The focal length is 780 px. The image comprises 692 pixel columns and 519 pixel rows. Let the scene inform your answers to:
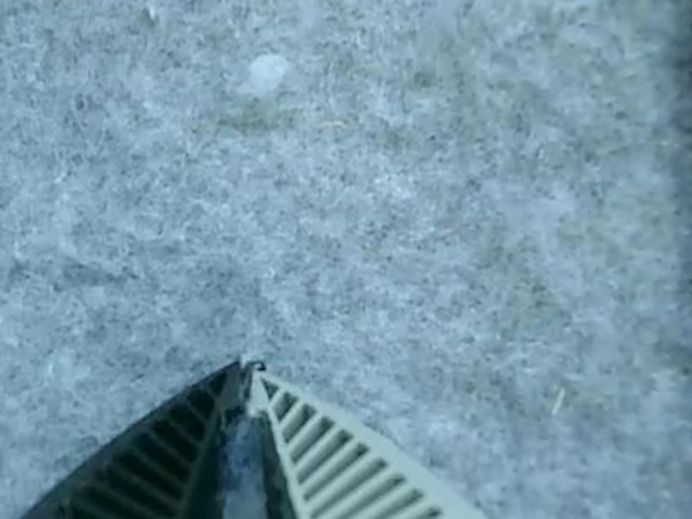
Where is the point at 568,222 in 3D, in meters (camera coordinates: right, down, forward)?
(0.036, -0.006, 0.132)

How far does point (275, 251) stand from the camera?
13.4 cm

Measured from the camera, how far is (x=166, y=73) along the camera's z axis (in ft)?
0.450

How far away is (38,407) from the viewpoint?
5.32 inches

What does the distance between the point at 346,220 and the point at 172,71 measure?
41mm

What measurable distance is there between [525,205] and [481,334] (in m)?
0.023

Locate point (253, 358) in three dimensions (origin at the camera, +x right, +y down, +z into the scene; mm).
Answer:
(-16, 17, 133)

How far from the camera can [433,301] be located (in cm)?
13.2

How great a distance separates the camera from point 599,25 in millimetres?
133

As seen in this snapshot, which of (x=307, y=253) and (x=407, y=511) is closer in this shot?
(x=407, y=511)

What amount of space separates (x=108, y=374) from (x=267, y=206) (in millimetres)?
41

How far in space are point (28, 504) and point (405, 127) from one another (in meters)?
0.093

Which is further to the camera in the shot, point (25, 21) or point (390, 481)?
point (25, 21)

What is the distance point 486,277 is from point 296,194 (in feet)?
0.115

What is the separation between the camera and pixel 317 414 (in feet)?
0.366

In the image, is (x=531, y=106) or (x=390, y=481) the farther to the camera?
(x=531, y=106)

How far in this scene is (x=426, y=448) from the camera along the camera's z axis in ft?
0.430

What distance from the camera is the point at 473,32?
0.441 ft

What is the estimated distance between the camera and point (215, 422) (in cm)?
11.2

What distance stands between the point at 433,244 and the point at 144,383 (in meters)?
0.055

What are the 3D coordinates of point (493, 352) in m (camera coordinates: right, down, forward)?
(0.024, 0.015, 0.131)
